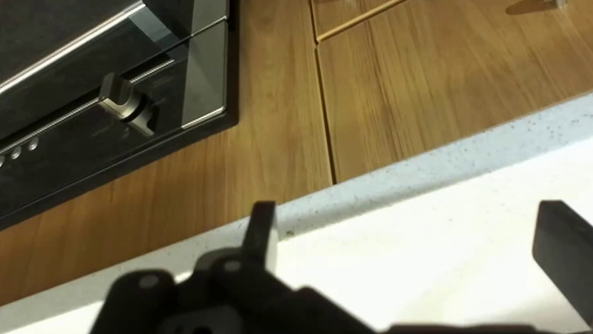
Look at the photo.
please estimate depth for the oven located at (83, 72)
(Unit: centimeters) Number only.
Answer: 58.2
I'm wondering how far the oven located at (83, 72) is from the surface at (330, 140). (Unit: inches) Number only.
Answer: 14.7
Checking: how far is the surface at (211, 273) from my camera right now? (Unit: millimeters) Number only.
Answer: 114
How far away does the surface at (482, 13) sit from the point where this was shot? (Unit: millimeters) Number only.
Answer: 342
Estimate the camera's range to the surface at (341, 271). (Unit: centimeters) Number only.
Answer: 33.2
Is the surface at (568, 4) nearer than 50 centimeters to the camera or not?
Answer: Yes
